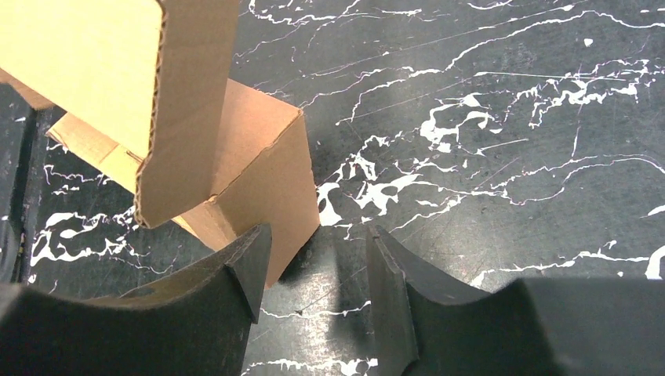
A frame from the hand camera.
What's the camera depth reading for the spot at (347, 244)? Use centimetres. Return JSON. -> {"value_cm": 20.3}
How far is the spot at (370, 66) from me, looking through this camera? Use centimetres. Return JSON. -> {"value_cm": 23.1}
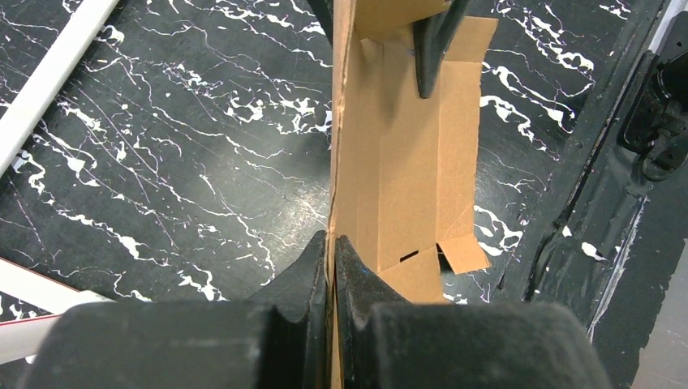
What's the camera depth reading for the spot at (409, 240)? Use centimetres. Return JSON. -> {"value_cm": 30.0}
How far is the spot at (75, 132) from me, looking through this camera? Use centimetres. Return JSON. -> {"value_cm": 38.0}
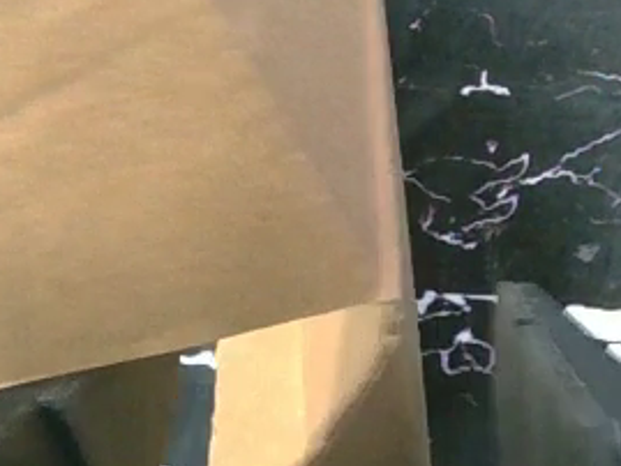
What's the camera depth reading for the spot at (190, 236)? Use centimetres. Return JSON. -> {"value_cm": 8.7}
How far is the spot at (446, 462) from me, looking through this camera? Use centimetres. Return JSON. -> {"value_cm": 28.9}
